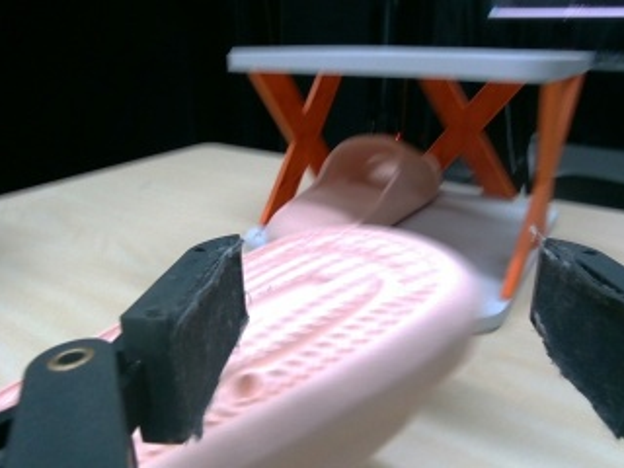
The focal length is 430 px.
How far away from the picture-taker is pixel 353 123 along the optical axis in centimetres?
181.9

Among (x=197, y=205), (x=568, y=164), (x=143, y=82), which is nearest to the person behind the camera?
(x=197, y=205)

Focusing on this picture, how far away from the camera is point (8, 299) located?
0.341 m

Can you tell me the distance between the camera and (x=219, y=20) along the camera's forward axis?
1719mm

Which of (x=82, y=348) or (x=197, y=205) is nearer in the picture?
(x=82, y=348)

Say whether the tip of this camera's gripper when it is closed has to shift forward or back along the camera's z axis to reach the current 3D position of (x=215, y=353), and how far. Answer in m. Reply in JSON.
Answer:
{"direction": "back", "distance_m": 0.029}

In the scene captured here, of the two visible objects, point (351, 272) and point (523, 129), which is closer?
point (351, 272)

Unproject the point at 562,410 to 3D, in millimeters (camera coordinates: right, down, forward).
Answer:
(135, 95, 216)

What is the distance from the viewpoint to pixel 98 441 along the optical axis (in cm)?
4.9

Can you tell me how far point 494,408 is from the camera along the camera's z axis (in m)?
0.220

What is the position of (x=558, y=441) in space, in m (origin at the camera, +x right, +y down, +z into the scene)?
(0.122, 0.103, 0.199)

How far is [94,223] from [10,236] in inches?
2.90

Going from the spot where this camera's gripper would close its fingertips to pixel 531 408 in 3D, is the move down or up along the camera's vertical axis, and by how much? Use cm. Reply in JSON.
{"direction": "down", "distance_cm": 8.8}

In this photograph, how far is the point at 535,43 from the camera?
6.030 feet

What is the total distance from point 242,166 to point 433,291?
567 millimetres

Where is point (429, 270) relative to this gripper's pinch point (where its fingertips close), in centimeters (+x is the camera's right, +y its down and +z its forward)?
(2.2, 0.6, 3.5)

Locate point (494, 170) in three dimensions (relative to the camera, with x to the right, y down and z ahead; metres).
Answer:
(0.213, -0.074, 0.477)

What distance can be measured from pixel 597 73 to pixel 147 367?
3.396 feet

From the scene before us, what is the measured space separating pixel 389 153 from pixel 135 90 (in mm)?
1391

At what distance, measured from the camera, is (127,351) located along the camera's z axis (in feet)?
0.222

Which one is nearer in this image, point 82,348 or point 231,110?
point 82,348

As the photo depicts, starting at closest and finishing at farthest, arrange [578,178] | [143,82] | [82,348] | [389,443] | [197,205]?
[82,348]
[389,443]
[197,205]
[578,178]
[143,82]

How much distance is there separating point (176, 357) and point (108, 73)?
5.389ft

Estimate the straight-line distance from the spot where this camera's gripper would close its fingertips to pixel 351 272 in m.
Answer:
0.046

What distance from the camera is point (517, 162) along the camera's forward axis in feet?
6.689

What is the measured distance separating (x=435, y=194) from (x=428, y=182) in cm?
2.7

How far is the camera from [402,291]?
13.6cm
